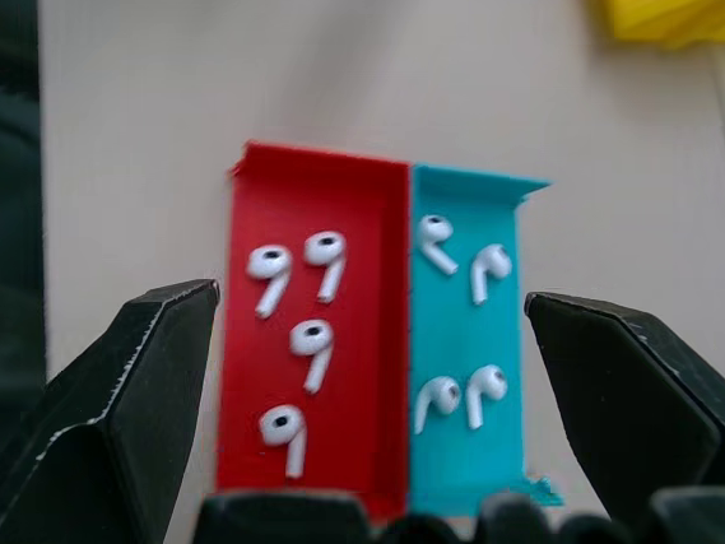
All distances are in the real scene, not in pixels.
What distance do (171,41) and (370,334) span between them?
0.165 m

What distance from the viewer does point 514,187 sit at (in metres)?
0.250

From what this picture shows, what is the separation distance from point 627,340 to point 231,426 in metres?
0.174

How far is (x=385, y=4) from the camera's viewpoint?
0.873 feet

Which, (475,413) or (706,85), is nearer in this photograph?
(475,413)

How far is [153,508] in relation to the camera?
0.066m

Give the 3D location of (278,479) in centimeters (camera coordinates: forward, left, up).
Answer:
(21.1, 3.6, -8.8)

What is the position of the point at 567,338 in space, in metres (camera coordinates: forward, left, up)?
(0.089, -0.036, -0.012)

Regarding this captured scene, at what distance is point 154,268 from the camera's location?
8.34 inches

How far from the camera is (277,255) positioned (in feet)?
0.711

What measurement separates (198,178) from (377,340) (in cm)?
11.0

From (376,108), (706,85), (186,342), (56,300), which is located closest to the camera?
(186,342)

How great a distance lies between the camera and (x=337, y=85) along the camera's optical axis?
0.821 ft

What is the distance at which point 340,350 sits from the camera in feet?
0.746

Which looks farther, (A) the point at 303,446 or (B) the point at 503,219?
(B) the point at 503,219

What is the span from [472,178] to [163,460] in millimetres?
198

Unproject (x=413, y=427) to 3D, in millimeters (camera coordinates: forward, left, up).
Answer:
(206, -21, -63)

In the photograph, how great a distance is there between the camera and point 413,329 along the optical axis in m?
0.241

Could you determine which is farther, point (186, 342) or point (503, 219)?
point (503, 219)

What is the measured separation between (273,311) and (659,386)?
0.172 metres

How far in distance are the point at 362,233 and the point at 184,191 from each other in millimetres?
83

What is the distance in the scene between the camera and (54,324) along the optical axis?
0.649 ft

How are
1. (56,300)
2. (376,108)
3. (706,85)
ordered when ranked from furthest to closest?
(706,85)
(376,108)
(56,300)
